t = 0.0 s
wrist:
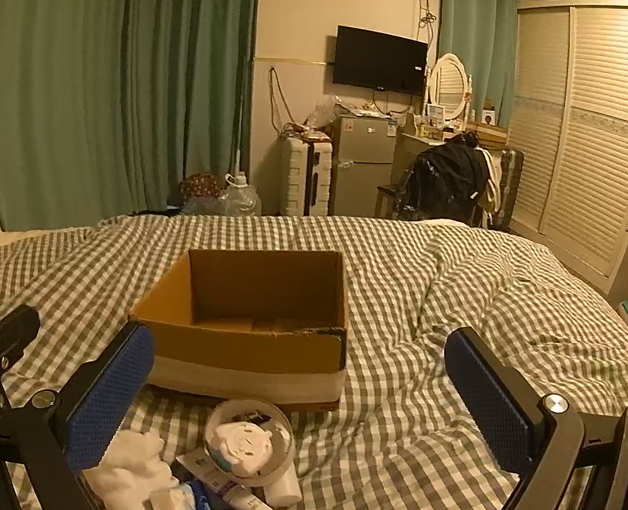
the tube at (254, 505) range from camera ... 24 centimetres
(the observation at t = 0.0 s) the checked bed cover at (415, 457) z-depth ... 27 centimetres
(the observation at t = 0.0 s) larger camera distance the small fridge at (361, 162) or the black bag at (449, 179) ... the small fridge
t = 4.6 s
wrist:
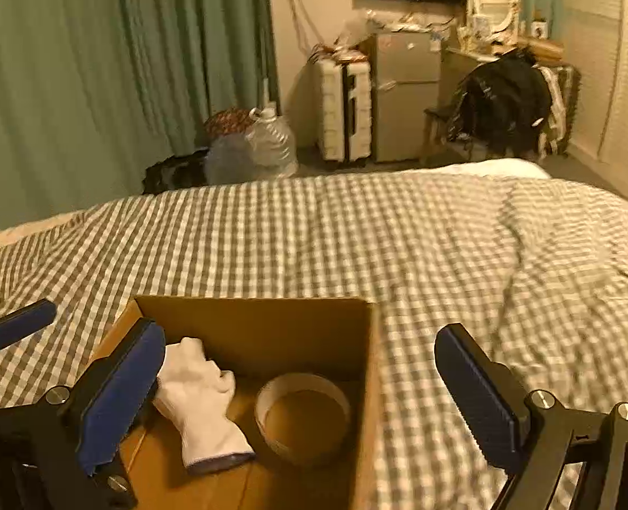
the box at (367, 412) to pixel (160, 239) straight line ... 40 centimetres
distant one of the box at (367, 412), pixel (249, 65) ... pixel (249, 65)
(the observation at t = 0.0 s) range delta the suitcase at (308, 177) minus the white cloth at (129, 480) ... 195 centimetres
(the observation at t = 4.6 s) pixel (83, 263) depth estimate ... 40 centimetres
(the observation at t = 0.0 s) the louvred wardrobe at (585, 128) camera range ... 187 centimetres
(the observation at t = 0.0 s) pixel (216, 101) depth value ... 227 centimetres
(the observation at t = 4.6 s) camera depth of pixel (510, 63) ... 112 centimetres
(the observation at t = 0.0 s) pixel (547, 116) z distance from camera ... 224 centimetres
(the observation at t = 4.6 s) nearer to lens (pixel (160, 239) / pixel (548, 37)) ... pixel (160, 239)
